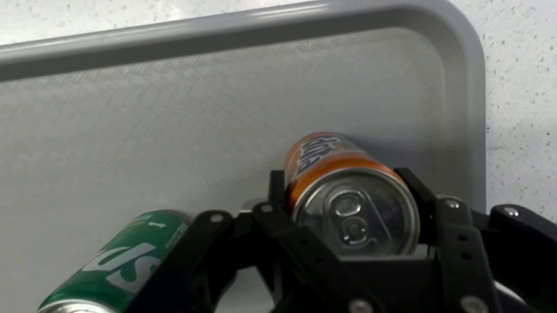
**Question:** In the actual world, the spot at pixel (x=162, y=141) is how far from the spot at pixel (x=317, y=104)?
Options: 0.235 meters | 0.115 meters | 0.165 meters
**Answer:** 0.115 meters

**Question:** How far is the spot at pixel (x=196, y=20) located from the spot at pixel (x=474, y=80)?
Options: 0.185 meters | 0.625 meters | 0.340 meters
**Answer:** 0.185 meters

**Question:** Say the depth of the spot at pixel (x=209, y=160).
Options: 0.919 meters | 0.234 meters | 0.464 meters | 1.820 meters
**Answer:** 0.234 meters

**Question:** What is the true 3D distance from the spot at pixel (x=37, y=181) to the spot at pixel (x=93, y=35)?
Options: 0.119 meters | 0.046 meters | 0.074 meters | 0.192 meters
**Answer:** 0.119 meters

